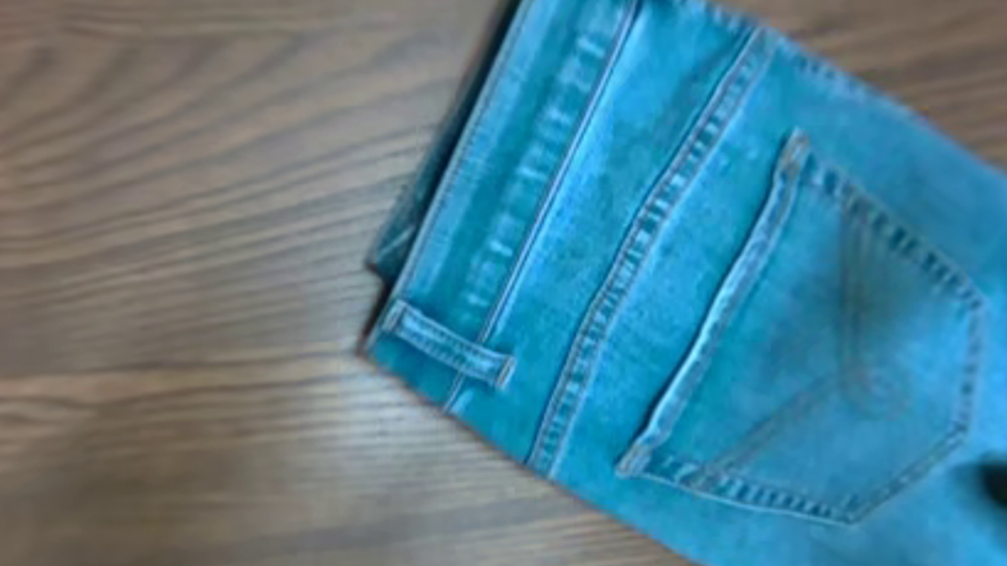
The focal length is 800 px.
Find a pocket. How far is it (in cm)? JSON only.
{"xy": [813, 404], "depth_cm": 32.4}
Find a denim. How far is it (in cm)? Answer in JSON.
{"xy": [742, 303], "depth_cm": 31.3}
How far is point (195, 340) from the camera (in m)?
0.305
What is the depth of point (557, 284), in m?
0.312
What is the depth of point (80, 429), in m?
0.298
